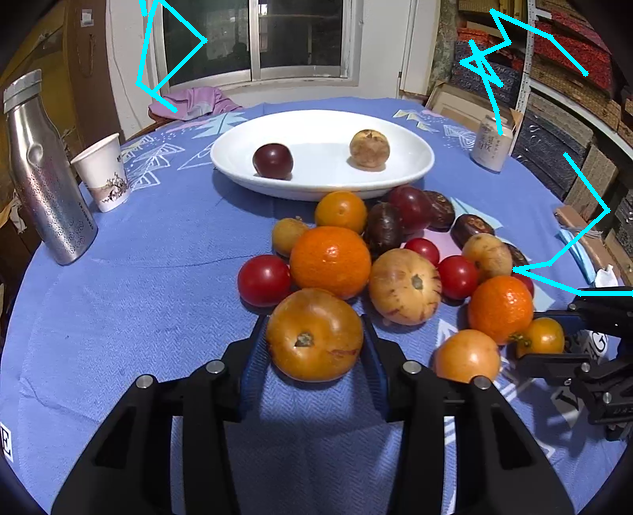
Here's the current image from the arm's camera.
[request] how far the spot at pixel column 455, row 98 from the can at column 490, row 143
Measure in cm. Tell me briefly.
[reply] They're about 119.4 cm apart.
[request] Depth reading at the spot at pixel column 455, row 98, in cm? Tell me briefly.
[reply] The camera is 101.4 cm from the spot at pixel column 455, row 98.
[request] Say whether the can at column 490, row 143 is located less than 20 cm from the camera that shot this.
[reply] No.
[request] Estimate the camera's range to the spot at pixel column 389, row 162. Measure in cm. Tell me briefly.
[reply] It's roughly 26.7 cm from the lens.
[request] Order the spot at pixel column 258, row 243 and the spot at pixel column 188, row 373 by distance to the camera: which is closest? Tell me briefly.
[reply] Should be the spot at pixel column 188, row 373.
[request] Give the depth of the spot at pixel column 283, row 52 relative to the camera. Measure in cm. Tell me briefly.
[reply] The depth is 100.8 cm.
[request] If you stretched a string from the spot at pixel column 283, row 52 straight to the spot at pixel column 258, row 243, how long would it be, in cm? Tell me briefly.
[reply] It comes to 144.0 cm.
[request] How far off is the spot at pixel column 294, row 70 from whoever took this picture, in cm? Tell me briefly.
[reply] Looks like 109.7 cm.
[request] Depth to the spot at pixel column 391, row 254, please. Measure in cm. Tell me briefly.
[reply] Around 13.2 cm.
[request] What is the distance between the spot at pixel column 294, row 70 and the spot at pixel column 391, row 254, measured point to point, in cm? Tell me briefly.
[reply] Around 147.5 cm, point to point.
